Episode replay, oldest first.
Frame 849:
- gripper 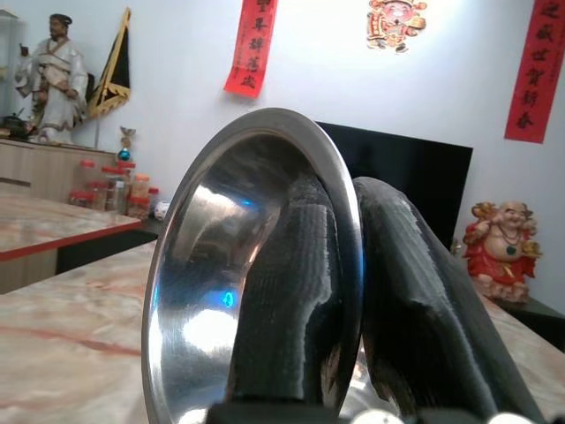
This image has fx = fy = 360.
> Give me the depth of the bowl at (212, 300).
Roughly 16.3 cm.
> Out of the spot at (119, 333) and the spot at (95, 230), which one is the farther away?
Looks like the spot at (95, 230).
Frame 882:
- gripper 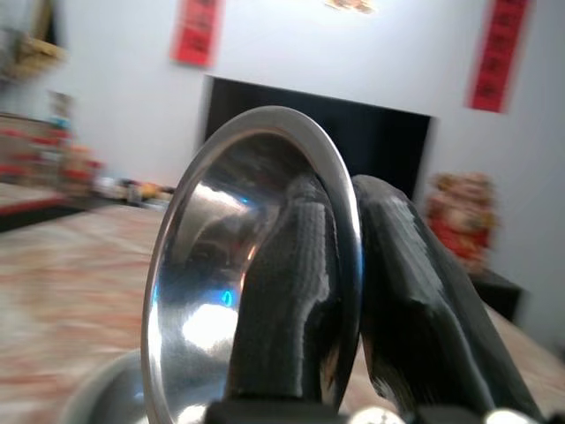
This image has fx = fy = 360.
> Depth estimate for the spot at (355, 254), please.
I'd estimate 6.9 cm.
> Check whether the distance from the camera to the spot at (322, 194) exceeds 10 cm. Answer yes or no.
no
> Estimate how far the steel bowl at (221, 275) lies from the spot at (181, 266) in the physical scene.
The distance is about 1.9 cm.
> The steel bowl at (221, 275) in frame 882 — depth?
Looks like 16.5 cm.
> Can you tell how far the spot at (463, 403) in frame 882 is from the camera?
About 6.0 cm from the camera.
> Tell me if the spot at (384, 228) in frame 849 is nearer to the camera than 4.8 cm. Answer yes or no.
no
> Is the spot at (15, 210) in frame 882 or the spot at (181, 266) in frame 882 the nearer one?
The spot at (181, 266) in frame 882 sits closer.
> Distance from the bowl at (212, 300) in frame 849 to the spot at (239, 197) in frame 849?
About 4.9 cm.
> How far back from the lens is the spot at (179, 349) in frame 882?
15.3 cm.
